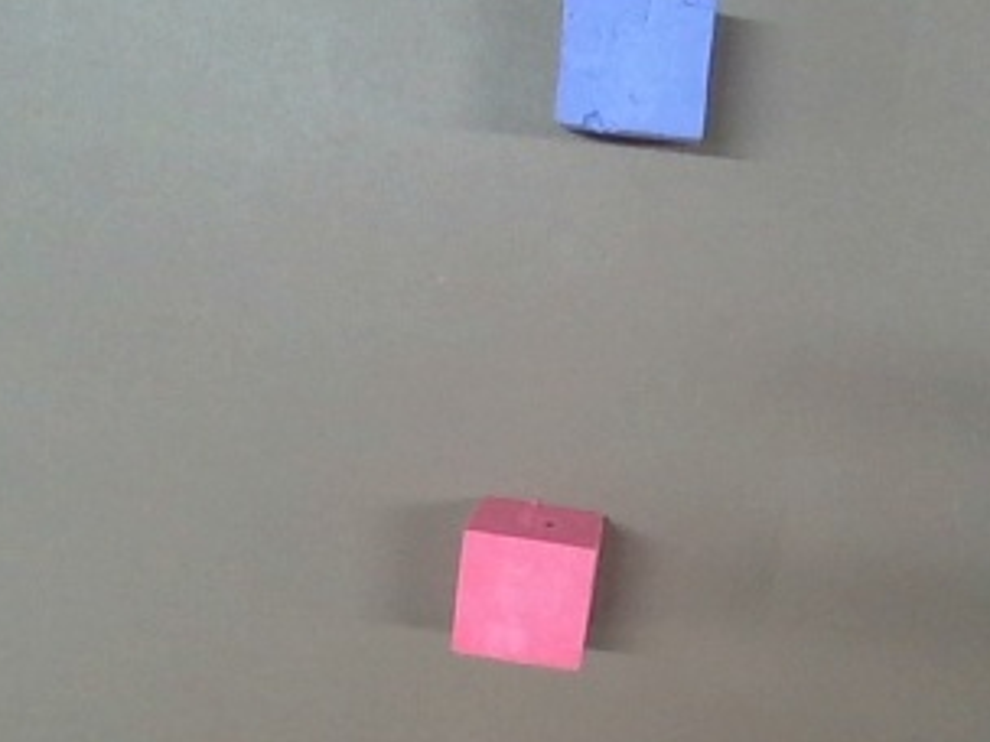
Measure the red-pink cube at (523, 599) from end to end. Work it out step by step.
Real size ~ 7.8 cm
Edges: (514, 662), (538, 501)
Apparent size = sqrt((538 - 514)**2 + (662 - 501)**2) = 163 px
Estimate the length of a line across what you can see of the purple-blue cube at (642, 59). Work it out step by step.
Real size ~ 6.1 cm
Edges: (560, 52), (709, 65)
Apparent size = sqrt((709 - 560)**2 + (65 - 52)**2) = 150 px
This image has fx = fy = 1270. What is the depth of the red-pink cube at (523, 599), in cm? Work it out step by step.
Distance from the camera = focal length * real size / apparent size = 1270 * 7.8 / 163 = 60.8 cm
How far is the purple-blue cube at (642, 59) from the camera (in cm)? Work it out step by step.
Distance from the camera = focal length * real size / apparent size = 1270 * 6.1 / 150 = 51.6 cm
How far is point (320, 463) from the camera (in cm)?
61.7
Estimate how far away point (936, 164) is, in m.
0.576
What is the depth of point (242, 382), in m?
0.608
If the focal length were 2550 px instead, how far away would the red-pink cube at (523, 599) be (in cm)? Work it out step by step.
Distance from the camera = focal length * real size / apparent size = 2550 * 7.8 / 163 = 122.0 cm
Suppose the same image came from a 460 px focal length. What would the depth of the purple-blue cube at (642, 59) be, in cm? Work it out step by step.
Distance from the camera = focal length * real size / apparent size = 460 * 6.1 / 150 = 18.7 cm
